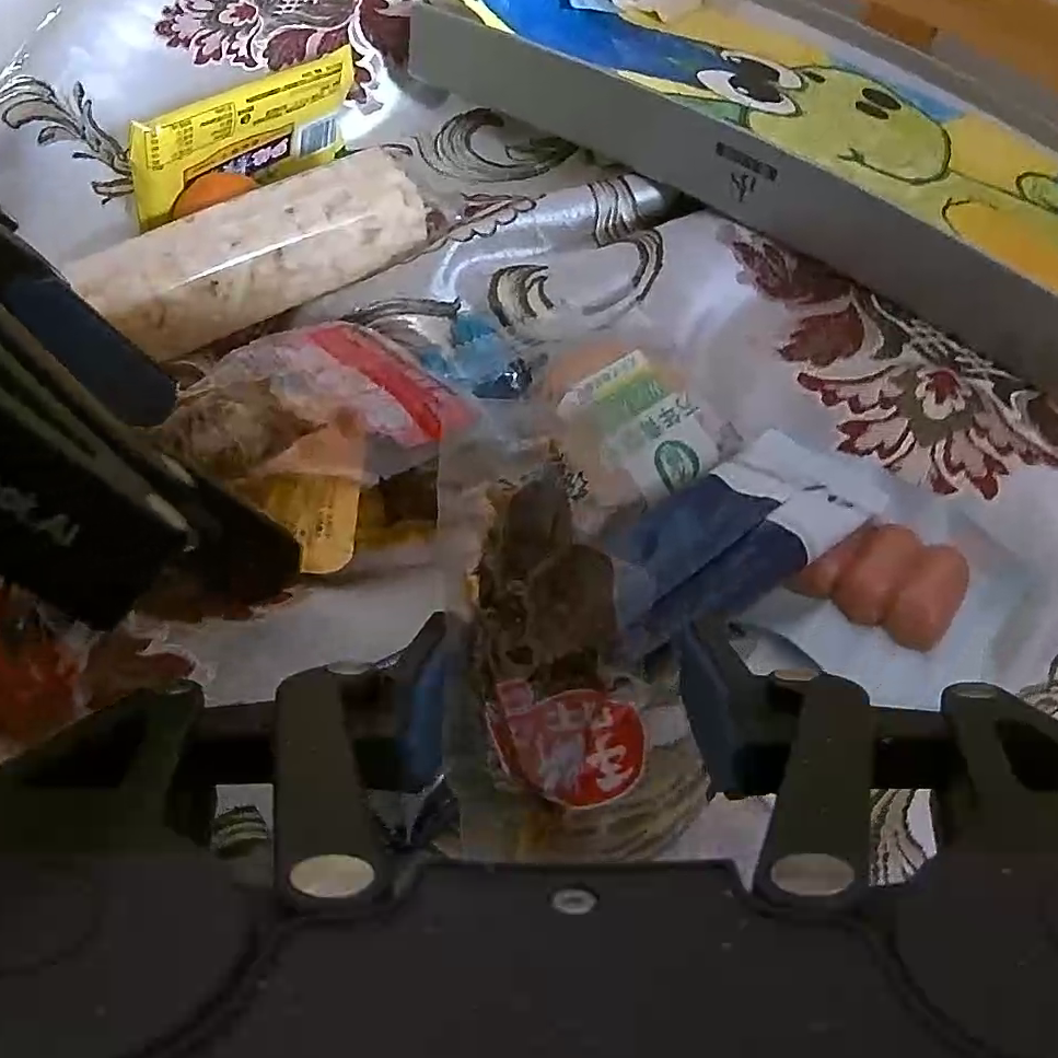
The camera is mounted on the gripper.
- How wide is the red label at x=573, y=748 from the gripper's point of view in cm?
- roughly 2.5 centimeters
